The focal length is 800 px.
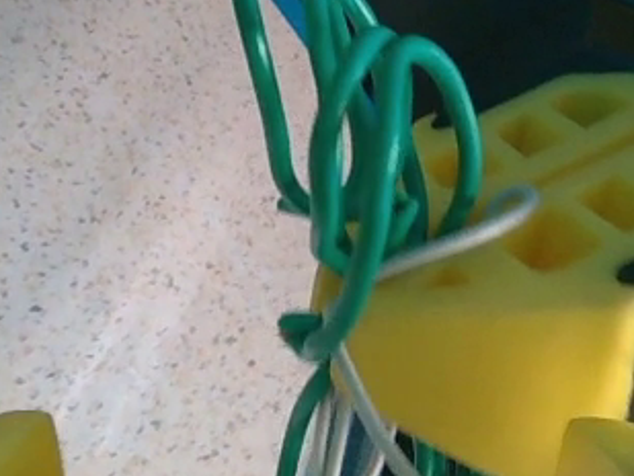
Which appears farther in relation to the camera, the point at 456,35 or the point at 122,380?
the point at 456,35

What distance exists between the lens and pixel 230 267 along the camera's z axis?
1.243 ft

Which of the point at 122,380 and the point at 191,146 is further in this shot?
the point at 191,146

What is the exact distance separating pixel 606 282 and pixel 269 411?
0.944 feet

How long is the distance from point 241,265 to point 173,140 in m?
0.07

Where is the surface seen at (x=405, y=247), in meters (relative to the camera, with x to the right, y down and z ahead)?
(0.012, 0.001, 0.106)

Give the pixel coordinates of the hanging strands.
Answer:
(360,175)

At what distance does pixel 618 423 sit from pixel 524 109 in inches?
2.19

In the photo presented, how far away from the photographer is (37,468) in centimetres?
8.9

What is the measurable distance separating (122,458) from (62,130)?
130 millimetres

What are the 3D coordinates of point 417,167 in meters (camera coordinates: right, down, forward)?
(0.014, -0.010, 0.112)

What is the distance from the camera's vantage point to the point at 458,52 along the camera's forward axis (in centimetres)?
55.0

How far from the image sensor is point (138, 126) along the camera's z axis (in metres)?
0.36

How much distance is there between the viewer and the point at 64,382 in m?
0.28

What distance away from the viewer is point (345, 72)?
0.272 ft

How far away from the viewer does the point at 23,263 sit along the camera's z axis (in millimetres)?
285

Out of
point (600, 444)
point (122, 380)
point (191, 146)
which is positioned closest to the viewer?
point (600, 444)

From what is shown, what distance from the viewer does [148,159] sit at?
35.7 cm
